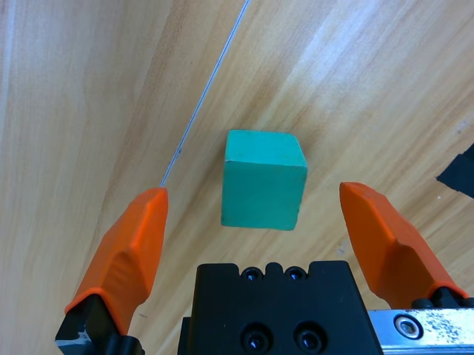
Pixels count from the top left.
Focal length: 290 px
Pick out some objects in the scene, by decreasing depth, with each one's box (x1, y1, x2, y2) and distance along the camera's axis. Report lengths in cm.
1. black tape piece: [437, 144, 474, 198]; 18.5 cm
2. green cube: [221, 130, 307, 230]; 14.1 cm

